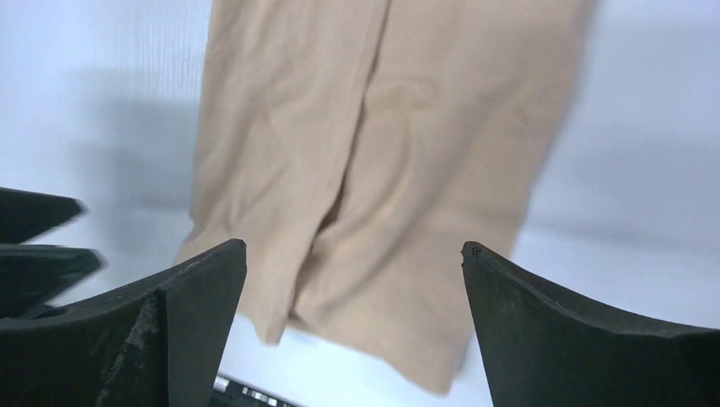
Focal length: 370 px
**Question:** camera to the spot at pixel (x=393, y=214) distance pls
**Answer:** roughly 241 millimetres

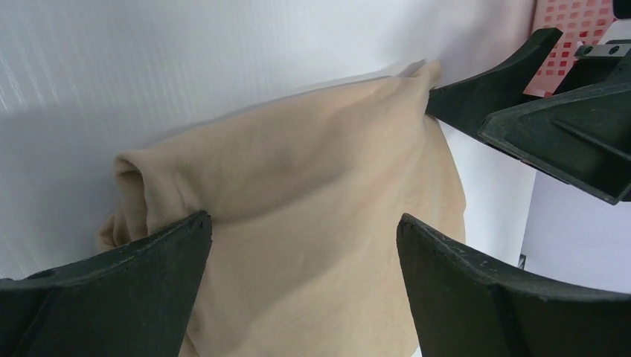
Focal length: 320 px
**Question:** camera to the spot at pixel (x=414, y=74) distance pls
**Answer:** roughly 246 millimetres

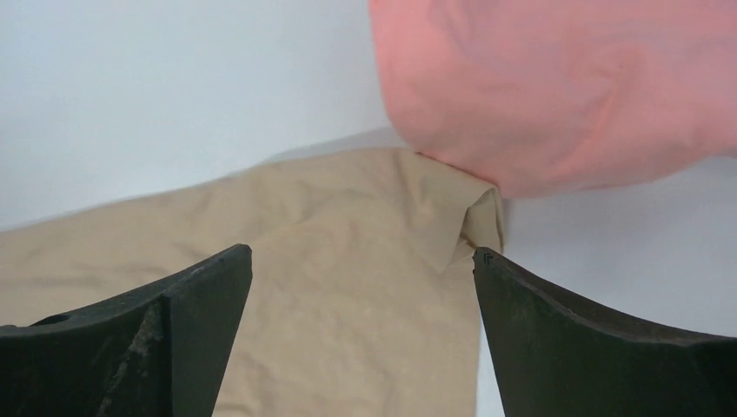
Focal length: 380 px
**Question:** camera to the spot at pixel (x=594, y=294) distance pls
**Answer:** roughly 311 millimetres

